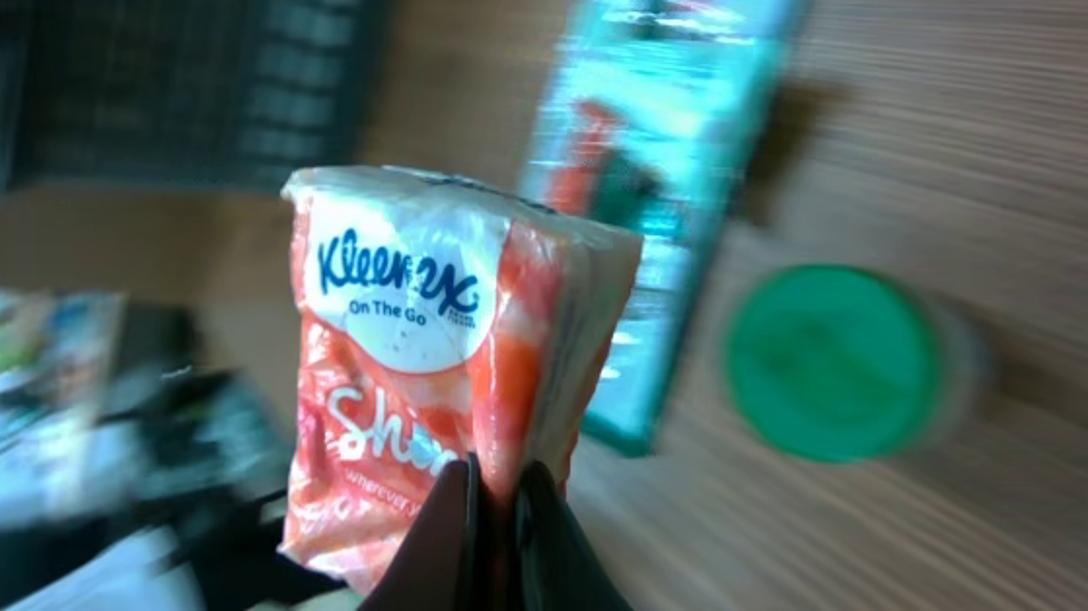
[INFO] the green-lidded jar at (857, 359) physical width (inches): 2.4
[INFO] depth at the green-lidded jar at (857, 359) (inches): 7.7
